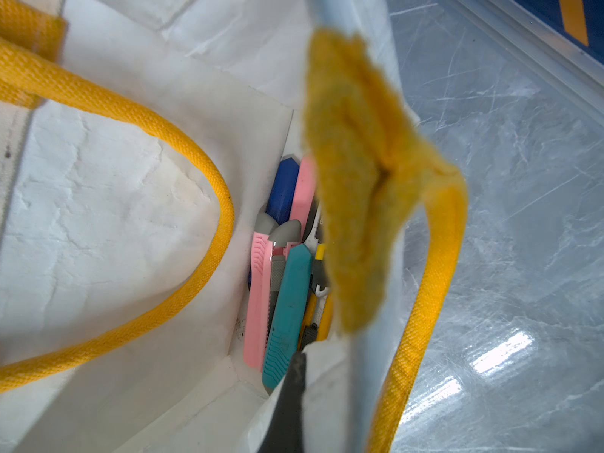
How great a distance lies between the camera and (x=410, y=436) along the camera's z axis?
24.4 centimetres

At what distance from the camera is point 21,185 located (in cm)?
11.0

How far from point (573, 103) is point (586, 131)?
25 millimetres

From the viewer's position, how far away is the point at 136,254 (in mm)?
165

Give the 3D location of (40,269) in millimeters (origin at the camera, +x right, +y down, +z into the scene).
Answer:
(-129, 20, 128)

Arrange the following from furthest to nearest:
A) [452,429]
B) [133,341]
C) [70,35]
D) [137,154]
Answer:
[452,429]
[133,341]
[137,154]
[70,35]

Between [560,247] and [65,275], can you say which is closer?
[65,275]

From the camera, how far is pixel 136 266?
168mm

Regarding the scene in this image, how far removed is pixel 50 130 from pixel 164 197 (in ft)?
0.20

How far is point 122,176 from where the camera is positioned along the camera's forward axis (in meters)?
0.14

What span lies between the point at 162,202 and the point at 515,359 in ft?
1.00

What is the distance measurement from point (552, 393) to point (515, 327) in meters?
0.05

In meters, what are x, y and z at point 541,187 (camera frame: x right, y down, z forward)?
(0.210, -0.032, 0.218)

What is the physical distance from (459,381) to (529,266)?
0.376 feet

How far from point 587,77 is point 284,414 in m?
0.38

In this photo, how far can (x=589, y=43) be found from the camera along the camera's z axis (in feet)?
0.79

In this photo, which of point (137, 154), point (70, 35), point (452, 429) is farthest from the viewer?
point (452, 429)

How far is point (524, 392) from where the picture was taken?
0.21 metres

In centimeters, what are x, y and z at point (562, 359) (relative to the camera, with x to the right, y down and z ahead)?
(21.6, 10.2, 20.8)

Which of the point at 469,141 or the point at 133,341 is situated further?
the point at 469,141

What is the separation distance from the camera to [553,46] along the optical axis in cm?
25.4

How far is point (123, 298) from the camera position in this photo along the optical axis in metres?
0.17
